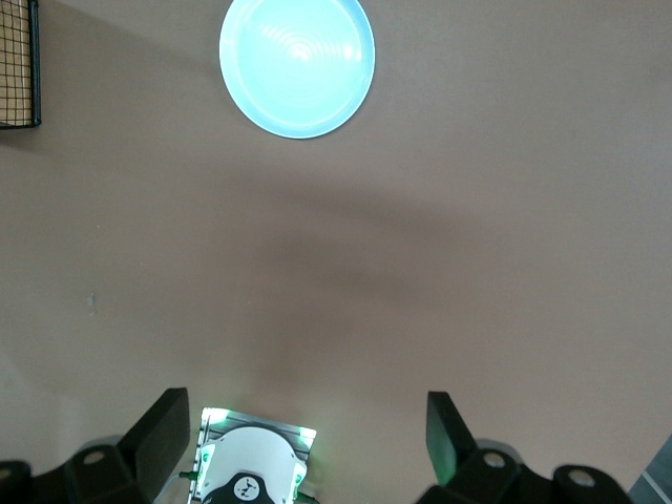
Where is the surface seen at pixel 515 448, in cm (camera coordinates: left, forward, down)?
(-30.8, 70.3, 34.1)

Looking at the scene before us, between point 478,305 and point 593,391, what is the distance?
25.8 cm

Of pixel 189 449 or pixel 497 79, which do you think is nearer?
pixel 497 79

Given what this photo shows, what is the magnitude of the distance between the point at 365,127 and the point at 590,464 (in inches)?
27.57

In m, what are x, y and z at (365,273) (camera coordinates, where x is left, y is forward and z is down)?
(-0.040, 0.596, 0.029)

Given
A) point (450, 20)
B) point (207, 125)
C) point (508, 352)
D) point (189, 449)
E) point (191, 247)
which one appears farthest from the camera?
point (189, 449)

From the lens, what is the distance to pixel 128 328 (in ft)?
2.10

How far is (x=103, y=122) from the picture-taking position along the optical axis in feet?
1.75

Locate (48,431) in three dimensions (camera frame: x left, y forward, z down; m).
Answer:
(0.519, 0.721, 0.318)

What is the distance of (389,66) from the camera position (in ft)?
1.64

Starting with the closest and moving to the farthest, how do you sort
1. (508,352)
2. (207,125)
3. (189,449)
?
(207,125) → (508,352) → (189,449)

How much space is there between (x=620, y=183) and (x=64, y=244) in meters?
0.79

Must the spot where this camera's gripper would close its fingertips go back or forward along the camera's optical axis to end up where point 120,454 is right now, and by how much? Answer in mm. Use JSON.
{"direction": "back", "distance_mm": 52}

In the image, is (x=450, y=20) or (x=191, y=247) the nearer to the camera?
(x=450, y=20)

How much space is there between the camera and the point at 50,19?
492mm

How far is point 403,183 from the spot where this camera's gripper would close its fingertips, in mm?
426

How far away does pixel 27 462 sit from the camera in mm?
749

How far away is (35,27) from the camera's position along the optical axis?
49.1cm

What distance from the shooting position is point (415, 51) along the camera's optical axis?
1.617 feet

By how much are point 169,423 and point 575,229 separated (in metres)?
0.59

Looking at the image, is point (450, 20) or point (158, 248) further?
point (158, 248)

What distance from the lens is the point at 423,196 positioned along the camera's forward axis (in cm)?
55.4

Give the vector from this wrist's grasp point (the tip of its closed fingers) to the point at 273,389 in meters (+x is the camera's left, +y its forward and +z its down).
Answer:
(0.097, 0.510, 0.165)

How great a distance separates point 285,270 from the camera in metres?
0.60

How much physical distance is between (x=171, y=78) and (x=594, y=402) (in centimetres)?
80.4

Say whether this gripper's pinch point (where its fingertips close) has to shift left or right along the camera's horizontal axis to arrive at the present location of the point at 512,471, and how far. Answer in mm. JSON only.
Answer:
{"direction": "right", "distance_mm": 54}

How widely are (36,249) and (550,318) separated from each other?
0.78 m
